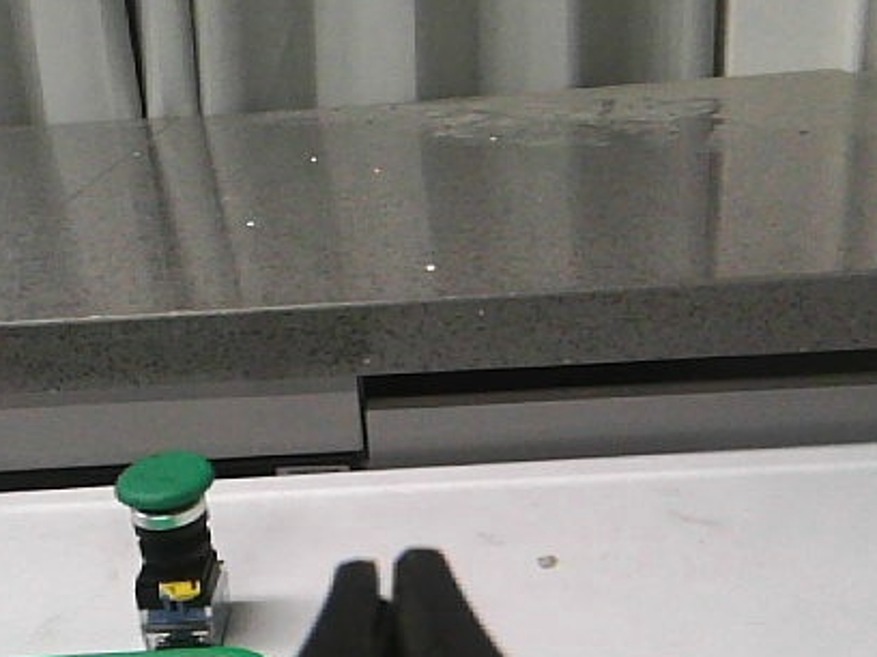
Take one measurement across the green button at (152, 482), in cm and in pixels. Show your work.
Physical span ≈ 3.7 cm
Edge pixels: (117, 482), (211, 482)
Span in pixels = 211 - 117 = 94 px
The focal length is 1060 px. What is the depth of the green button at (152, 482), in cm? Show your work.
Distance from the camera = focal length × physical span / span in pixels = 1060 × 3.7 / 94 = 41.7 cm
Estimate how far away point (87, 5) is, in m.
1.070
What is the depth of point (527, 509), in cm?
51.6
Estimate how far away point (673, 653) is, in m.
0.413
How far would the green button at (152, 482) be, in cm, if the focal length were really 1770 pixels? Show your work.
Distance from the camera = focal length × physical span / span in pixels = 1770 × 3.7 / 94 = 69.7 cm
